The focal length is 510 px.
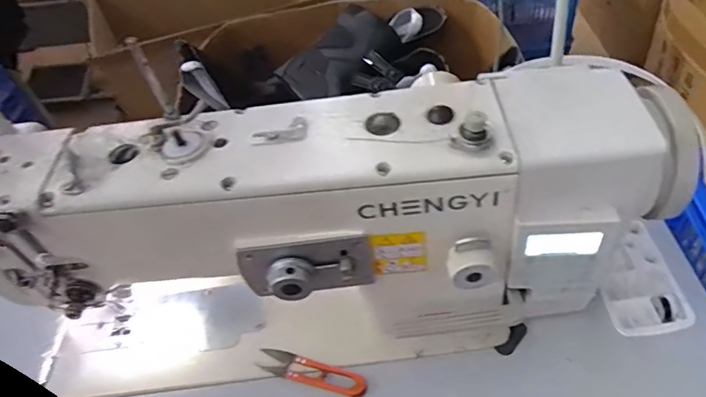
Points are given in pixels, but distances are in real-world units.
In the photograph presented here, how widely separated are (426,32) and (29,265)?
0.987 metres

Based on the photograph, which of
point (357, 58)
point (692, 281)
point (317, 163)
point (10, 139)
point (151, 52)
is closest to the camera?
point (317, 163)

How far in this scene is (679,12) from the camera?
1.431 metres

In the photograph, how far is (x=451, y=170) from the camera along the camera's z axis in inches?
14.31

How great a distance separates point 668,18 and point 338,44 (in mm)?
1073

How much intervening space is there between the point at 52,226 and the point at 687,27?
5.300 feet

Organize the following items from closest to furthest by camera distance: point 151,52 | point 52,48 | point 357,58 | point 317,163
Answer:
1. point 317,163
2. point 357,58
3. point 151,52
4. point 52,48

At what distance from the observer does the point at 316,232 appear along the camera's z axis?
15.84 inches

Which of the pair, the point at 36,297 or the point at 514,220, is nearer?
the point at 514,220

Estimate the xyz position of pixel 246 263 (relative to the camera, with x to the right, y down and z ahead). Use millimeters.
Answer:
(-82, 52, 416)

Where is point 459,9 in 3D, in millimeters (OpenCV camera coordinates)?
(251, -440, 1192)

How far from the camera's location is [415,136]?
0.380 m

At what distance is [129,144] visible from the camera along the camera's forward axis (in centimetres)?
42.0

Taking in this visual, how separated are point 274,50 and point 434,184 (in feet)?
3.101

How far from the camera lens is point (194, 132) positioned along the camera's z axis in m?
0.414

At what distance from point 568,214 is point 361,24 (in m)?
0.837

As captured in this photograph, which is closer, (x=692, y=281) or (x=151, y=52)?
(x=692, y=281)

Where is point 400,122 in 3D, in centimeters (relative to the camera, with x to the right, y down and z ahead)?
(3.7, -5.8, 39.4)

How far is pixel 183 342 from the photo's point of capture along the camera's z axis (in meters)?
0.559

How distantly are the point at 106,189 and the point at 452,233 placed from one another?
0.255 meters

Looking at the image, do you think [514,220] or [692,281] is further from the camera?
[692,281]

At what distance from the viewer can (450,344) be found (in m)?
0.498

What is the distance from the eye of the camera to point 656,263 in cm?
51.3
